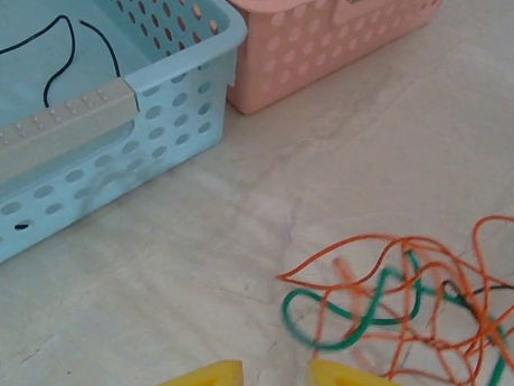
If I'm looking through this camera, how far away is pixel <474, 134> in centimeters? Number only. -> 28.9
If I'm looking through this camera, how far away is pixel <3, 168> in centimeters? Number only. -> 15.9
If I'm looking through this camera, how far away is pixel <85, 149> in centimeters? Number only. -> 20.1
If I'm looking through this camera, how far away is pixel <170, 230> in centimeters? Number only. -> 23.5
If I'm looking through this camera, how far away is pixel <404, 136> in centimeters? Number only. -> 28.4
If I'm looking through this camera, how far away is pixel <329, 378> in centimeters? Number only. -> 7.8
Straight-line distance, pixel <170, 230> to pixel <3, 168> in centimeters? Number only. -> 9.3
